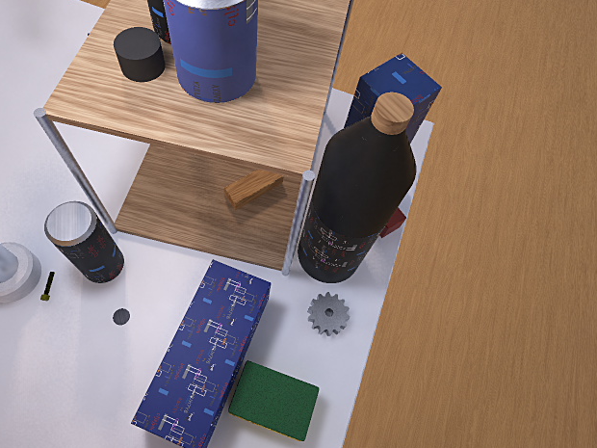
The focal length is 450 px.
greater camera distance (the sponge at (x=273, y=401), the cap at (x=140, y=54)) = sponge
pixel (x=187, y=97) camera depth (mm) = 404
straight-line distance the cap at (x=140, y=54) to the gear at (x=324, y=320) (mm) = 373
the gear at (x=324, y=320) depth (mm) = 571
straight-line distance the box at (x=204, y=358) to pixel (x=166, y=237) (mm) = 190
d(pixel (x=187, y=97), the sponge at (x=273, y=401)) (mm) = 337
